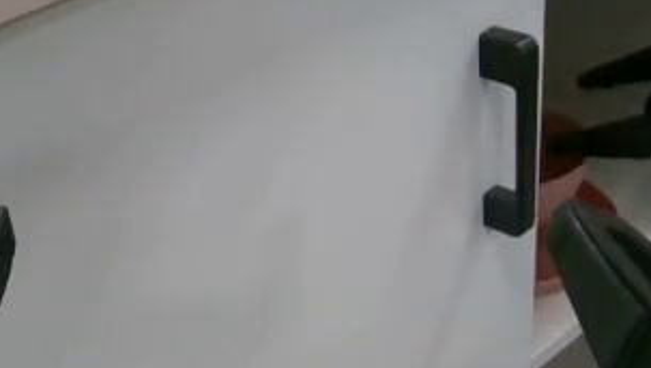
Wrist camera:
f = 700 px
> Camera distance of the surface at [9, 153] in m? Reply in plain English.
The picture puts the surface at [9, 153] at a depth of 0.184m.
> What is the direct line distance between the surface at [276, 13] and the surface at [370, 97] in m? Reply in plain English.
The vector from the surface at [276, 13] to the surface at [370, 97] has a length of 0.053m.
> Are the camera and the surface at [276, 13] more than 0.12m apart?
yep
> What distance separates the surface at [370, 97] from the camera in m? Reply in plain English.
The surface at [370, 97] lies at roughly 0.262m from the camera.
